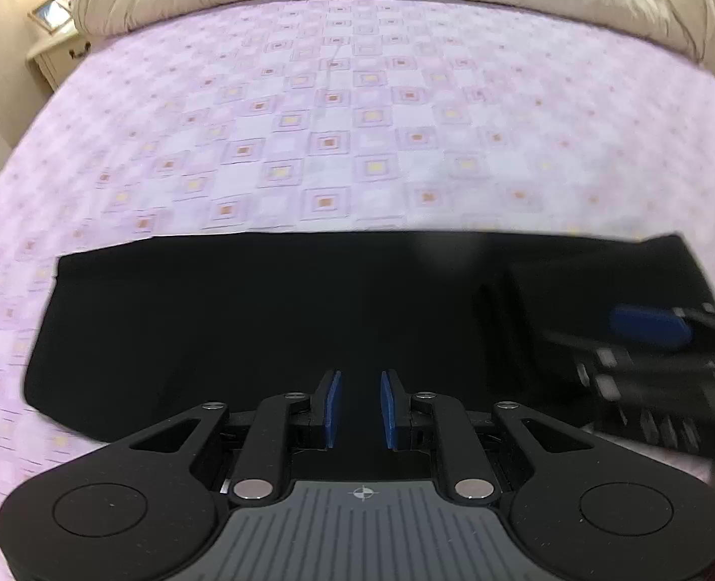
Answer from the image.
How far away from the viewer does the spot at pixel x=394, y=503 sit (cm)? approximately 5.7 centimeters
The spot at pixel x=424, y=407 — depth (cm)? approximately 10.1 centimeters
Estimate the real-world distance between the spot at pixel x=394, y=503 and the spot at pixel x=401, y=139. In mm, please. approximately 328 millimeters
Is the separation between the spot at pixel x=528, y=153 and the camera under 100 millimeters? no
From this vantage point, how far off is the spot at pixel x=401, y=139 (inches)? approximately 13.0 inches
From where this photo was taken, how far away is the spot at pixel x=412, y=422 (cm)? approximately 9.8 centimeters
